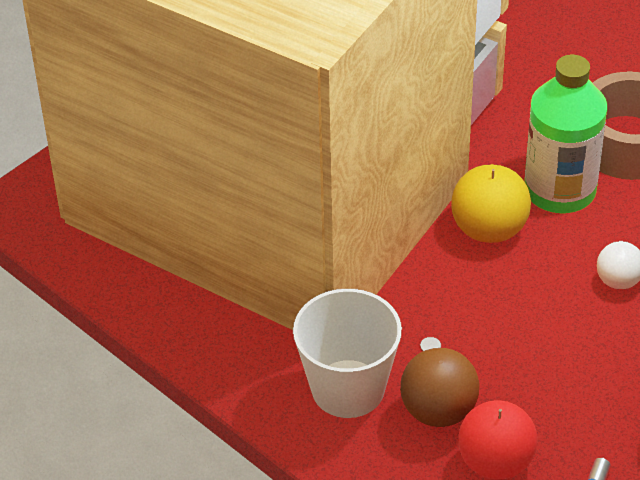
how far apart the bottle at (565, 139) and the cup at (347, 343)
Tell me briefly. They're about 0.9 feet apart.
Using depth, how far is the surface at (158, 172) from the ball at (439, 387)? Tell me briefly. approx 1.0 feet
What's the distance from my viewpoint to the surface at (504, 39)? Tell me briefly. Maybe 5.9 feet.
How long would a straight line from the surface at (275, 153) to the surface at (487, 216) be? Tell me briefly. Best guess: 0.9 feet.
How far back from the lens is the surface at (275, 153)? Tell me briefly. Somewhere near 5.0 feet.
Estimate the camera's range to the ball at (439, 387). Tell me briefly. Its depth is about 5.1 feet.
